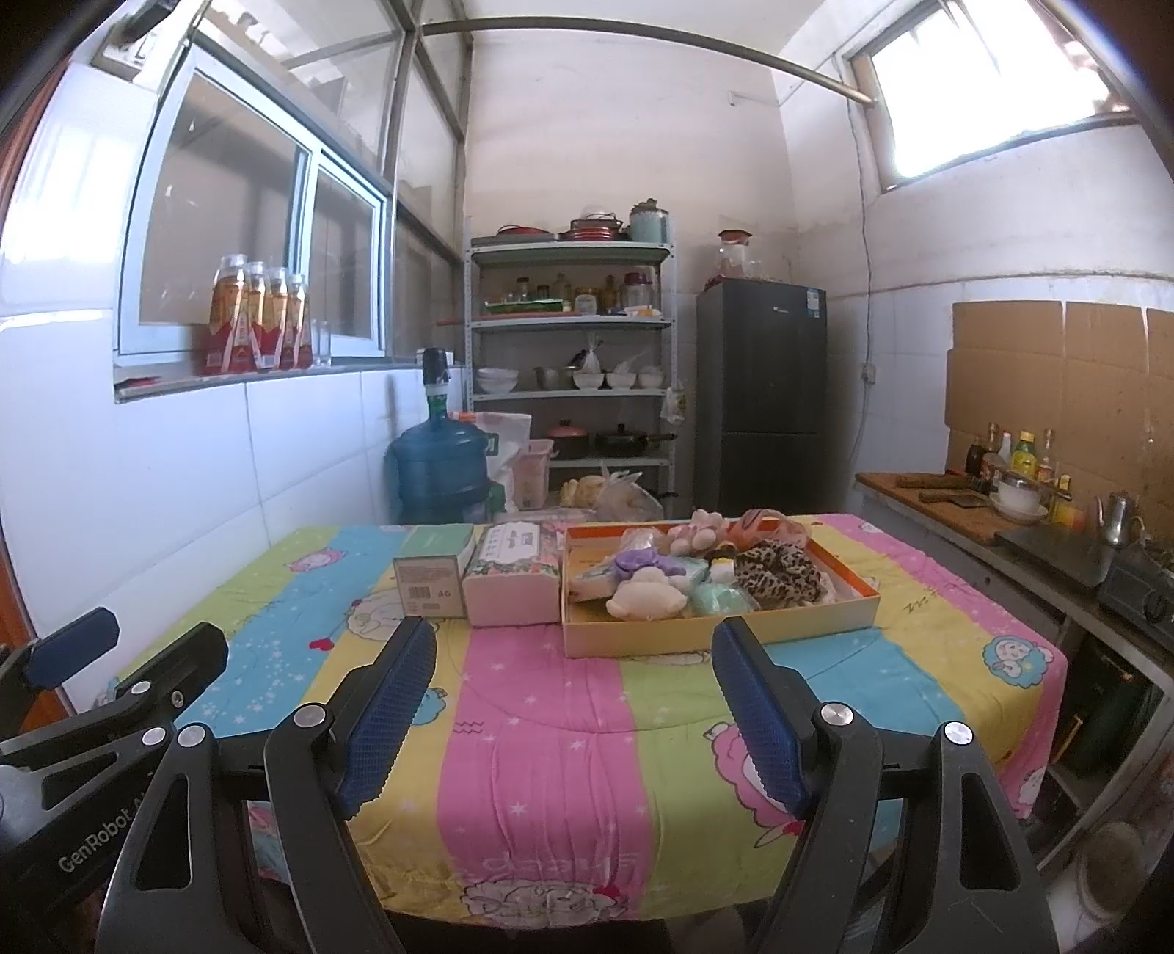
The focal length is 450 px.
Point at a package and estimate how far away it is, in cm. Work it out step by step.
Position in the image: (511, 581)
Opposite edges: (466, 574), (560, 574)
Size in pixels = 560 - 466 = 94 px
Actual size ≈ 8.3 cm
Depth = focal length · actual size / size in pixels = 450 · 8.3 / 94 = 39.7 cm
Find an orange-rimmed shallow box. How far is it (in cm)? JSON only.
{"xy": [588, 630], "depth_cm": 34.7}
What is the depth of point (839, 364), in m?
2.022
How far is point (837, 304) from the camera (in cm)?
194.0
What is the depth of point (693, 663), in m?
0.342
